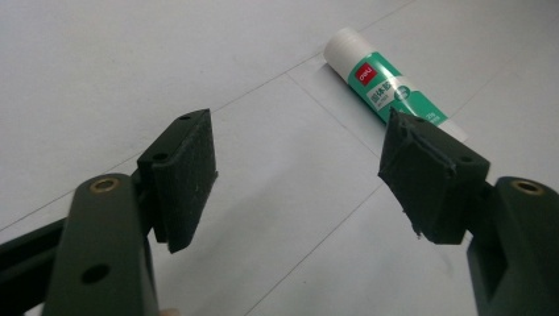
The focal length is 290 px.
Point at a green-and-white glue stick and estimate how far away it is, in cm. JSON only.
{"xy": [371, 75], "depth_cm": 16.3}
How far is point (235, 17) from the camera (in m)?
0.206
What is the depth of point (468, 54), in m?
0.218
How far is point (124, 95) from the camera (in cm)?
16.0
